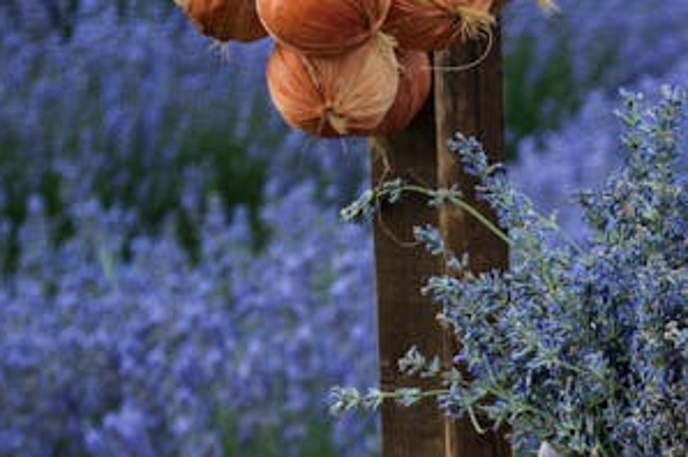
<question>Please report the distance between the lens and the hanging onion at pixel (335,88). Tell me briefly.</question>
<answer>Close to 4.8 feet.</answer>
